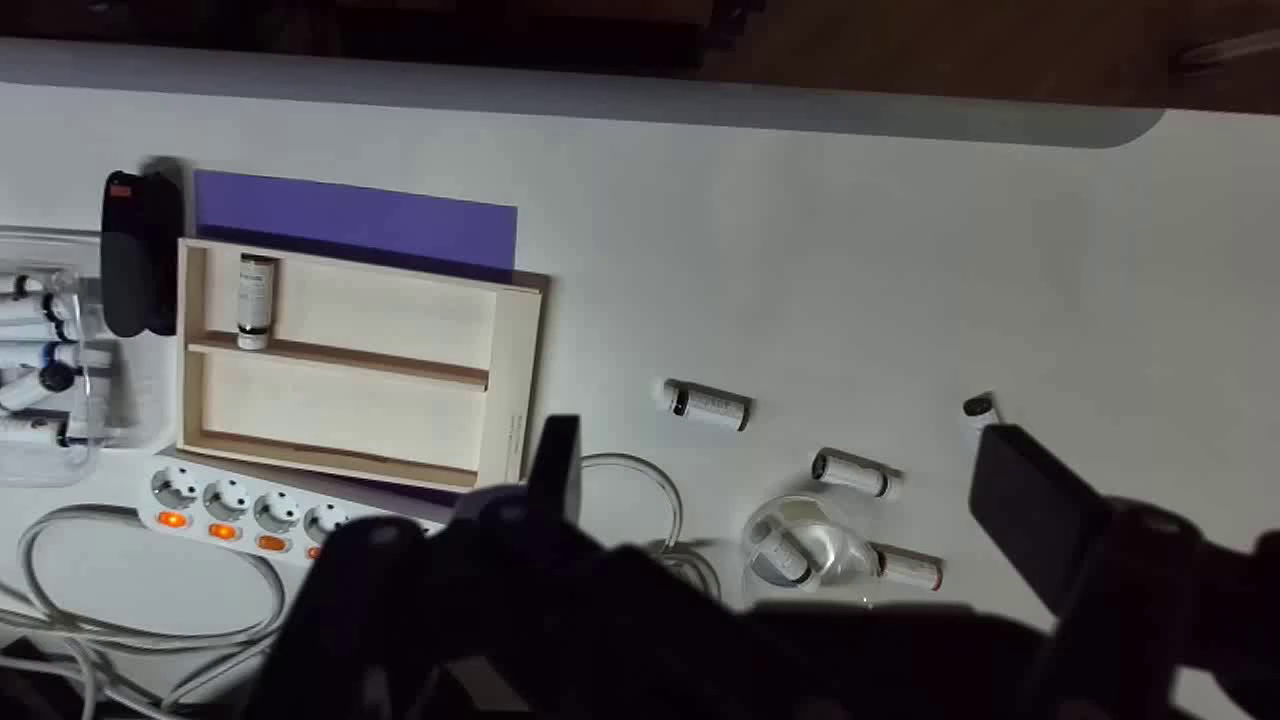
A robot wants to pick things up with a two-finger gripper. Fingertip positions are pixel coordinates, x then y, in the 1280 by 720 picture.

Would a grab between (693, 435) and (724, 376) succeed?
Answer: Yes

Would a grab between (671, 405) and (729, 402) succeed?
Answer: No

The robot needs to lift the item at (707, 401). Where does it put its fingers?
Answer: [[699, 428], [712, 382]]

